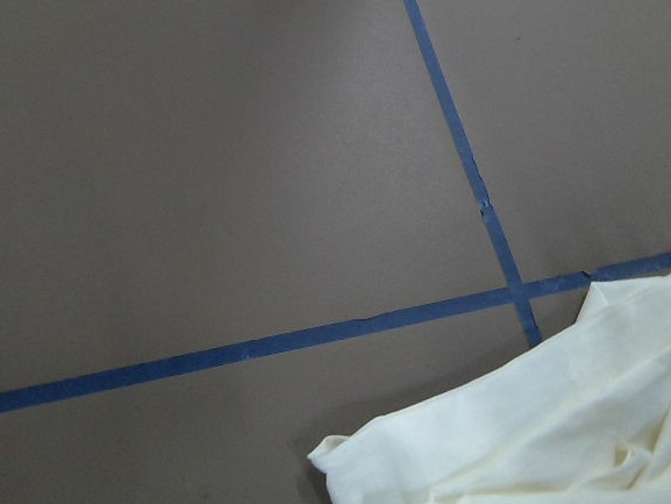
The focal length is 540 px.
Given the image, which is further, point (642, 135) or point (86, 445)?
point (642, 135)

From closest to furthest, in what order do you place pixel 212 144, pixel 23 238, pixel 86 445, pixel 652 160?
pixel 86 445 → pixel 23 238 → pixel 212 144 → pixel 652 160

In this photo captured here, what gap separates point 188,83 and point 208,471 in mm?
237

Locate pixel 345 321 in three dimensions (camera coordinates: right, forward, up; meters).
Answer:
(0.006, 0.309, -0.040)

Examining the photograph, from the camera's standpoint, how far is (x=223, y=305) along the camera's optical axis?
30.4cm

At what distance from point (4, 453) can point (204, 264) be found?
5.28 inches

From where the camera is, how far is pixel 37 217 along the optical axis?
0.309 meters

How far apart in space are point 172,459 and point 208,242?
0.118 metres

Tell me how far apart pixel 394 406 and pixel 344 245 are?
0.097 metres

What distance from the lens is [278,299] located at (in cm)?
30.9

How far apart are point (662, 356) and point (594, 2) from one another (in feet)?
0.926

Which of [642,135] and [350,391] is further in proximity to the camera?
[642,135]

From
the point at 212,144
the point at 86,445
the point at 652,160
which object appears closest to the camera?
the point at 86,445

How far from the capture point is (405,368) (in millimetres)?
304

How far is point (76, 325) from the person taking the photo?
11.46 inches

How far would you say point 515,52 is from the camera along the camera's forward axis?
0.397 m

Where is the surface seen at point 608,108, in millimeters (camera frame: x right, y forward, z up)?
(198, 390, 104)

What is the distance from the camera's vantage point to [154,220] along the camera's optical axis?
31.7cm

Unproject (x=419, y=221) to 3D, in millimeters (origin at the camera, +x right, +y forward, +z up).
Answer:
(52, 337, 19)

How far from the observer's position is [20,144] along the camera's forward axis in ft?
1.062

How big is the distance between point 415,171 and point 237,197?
0.377 ft

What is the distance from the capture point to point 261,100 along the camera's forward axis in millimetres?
355

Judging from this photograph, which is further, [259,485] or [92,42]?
[92,42]
